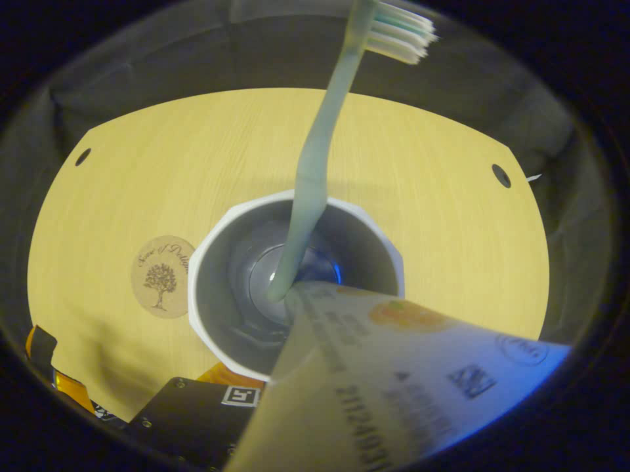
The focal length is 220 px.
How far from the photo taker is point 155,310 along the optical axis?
0.15 m

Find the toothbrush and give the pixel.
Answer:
(313, 177)

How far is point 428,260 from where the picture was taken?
189mm

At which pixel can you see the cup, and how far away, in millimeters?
(215, 236), 63 millimeters

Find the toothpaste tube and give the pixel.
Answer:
(399,373)

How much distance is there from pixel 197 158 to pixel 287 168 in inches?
4.48

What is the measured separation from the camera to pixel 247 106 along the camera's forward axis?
0.25 m

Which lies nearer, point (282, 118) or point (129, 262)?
point (129, 262)

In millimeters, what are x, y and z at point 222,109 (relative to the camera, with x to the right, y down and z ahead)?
(-133, -221, 243)

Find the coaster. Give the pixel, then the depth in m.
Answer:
[162, 276], 0.157 m

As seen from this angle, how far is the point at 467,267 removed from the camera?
0.623 feet

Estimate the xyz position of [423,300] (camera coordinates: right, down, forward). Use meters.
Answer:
(0.107, 0.069, 0.176)

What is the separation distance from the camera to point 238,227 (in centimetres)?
7.5

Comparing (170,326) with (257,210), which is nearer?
(257,210)

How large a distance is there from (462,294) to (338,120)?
0.934 ft

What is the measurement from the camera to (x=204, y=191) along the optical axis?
0.19m

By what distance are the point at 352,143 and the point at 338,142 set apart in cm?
1.7

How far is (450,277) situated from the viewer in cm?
18.5

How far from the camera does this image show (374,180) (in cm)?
21.4

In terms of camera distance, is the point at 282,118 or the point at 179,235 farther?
the point at 282,118

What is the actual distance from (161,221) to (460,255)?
327 mm
